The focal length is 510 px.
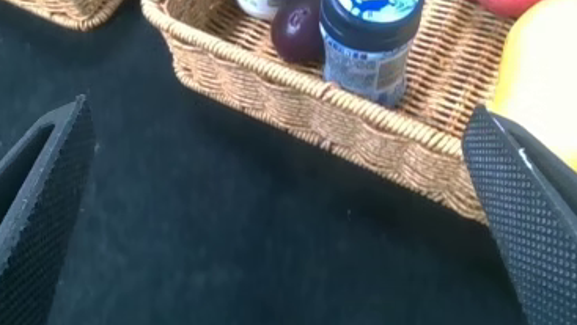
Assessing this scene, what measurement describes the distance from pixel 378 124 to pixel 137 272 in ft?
0.525

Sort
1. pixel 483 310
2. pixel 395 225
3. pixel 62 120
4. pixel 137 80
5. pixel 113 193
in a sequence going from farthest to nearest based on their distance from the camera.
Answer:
pixel 137 80 → pixel 113 193 → pixel 395 225 → pixel 483 310 → pixel 62 120

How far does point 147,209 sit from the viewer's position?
30.8 centimetres

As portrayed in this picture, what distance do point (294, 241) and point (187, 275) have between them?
0.064 meters

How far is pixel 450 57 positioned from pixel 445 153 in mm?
114

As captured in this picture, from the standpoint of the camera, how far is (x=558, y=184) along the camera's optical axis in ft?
0.335

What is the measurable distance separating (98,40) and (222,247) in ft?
0.637

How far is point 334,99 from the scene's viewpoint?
0.250 m

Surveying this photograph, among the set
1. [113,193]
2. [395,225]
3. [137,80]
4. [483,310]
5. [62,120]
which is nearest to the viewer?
[62,120]

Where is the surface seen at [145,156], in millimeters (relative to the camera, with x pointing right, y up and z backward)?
(-93, 4, -324)

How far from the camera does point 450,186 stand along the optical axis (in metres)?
0.269

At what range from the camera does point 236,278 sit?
28.4 centimetres

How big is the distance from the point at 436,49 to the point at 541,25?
0.068m

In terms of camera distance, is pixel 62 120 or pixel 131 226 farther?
pixel 131 226

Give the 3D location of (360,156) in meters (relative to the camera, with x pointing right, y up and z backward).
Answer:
(0.040, 0.004, -0.296)

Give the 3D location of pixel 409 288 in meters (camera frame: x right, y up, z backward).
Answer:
(0.062, -0.065, -0.273)

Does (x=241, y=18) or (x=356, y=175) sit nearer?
(x=356, y=175)

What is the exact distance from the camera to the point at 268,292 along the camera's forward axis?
27.9cm

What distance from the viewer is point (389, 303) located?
27.0cm

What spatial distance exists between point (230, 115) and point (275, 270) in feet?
0.348

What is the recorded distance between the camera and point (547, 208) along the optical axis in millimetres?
97

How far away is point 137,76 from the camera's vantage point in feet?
1.159

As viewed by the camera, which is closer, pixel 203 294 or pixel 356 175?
pixel 203 294
